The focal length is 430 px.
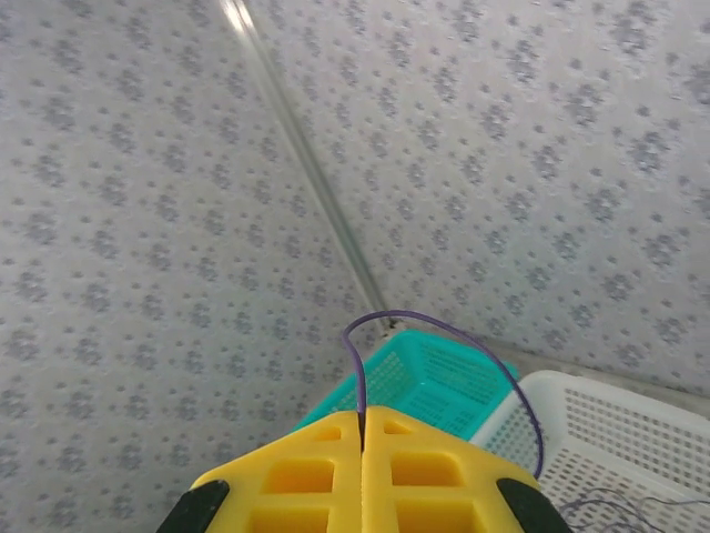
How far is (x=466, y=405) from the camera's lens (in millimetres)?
732

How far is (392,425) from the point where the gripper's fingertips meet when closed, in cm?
1.3

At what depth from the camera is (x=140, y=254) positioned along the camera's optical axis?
724 millimetres

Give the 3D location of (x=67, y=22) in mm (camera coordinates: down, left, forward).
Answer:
(-363, 430, 637)

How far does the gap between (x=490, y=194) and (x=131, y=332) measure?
0.626 meters

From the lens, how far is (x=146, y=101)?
713 millimetres

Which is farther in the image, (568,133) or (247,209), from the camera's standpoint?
(247,209)

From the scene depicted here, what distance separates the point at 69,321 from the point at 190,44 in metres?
0.503

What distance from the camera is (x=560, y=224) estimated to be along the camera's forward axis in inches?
23.66

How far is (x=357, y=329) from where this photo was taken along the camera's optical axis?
104.7cm

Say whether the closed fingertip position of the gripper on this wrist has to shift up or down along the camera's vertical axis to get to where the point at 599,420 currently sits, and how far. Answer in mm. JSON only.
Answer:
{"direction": "down", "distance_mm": 161}

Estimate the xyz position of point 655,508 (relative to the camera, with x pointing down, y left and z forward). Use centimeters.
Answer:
(27.7, -34.4, 49.4)

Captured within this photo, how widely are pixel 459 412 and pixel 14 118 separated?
0.810 m

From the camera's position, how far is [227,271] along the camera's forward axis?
82.4 centimetres

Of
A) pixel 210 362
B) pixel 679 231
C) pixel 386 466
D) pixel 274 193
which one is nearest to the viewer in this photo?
pixel 386 466

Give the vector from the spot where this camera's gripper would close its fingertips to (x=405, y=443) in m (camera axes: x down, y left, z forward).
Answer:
(-0.005, -0.007, -0.019)

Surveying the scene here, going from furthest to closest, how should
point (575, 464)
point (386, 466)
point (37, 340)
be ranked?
point (37, 340)
point (575, 464)
point (386, 466)

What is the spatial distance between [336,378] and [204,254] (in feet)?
1.398

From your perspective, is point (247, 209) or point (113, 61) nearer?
point (113, 61)

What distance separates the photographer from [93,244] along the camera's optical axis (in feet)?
2.232

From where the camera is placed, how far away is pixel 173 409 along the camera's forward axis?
77.8 cm

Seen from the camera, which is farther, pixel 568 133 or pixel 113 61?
pixel 113 61

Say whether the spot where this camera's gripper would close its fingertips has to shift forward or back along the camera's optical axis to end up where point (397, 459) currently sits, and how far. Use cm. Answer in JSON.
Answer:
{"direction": "back", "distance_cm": 2.2}

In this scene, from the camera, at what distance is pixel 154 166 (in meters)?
0.729

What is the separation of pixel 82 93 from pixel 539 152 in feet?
2.211

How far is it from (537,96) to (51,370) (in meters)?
0.790

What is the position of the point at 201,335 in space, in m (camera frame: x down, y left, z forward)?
(0.127, 0.287, 0.800)
